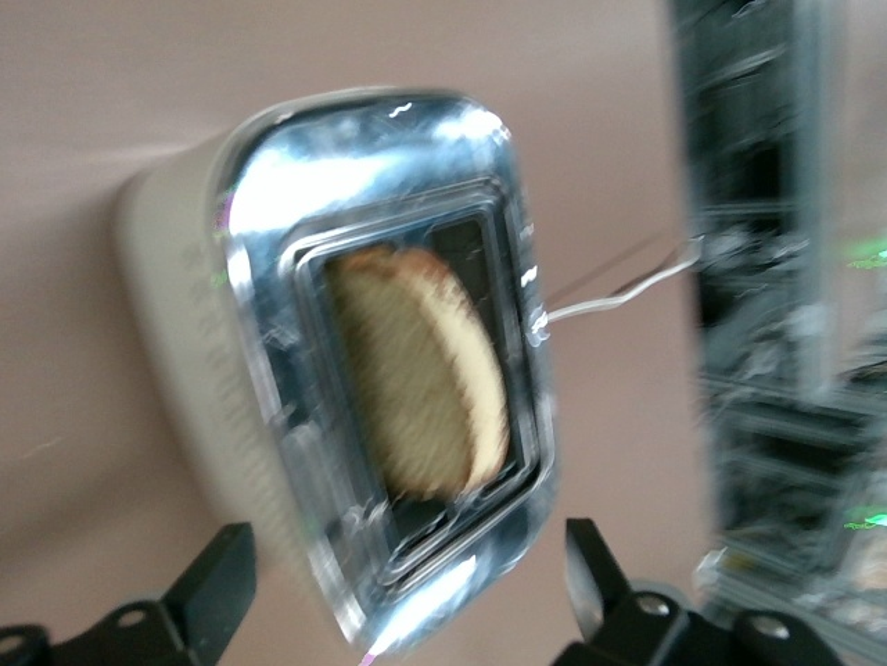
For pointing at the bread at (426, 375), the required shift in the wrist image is up.
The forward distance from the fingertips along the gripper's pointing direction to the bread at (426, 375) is 4.1 cm.
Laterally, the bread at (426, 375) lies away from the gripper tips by 0.3 cm to the right.
